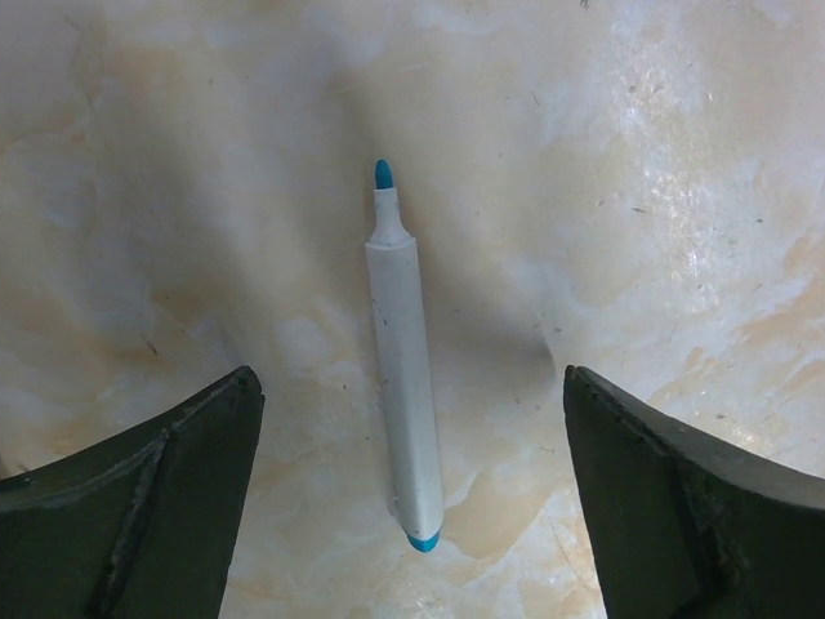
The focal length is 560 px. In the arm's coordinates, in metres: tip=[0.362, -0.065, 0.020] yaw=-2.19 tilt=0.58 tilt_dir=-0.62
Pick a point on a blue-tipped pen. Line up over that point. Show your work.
Blue-tipped pen: at (382, 173)
Going straight down, the gripper lands at: (412, 381)
Offset right in the picture ≈ -0.007 m
Offset up in the picture ≈ 0.055 m
Picture right, in the arm's axes = (cos(yaw), sin(yaw)) = (cos(-2.19), sin(-2.19)) = (-0.580, -0.814)
Picture up, in the arm's axes = (-sin(yaw), cos(yaw)) = (0.814, -0.580)
Move = offset right × picture right + offset up × picture up = -0.007 × (-0.580, -0.814) + 0.055 × (0.814, -0.580) = (0.049, -0.026) m
Target = tip + move = (0.362, -0.065) + (0.049, -0.026) = (0.411, -0.091) m
Distance to move = √(0.049² + (-0.026)²) = 0.055 m
Lined up before the move (within 0.02 m)? 0.055 ≥ 0.02, so no
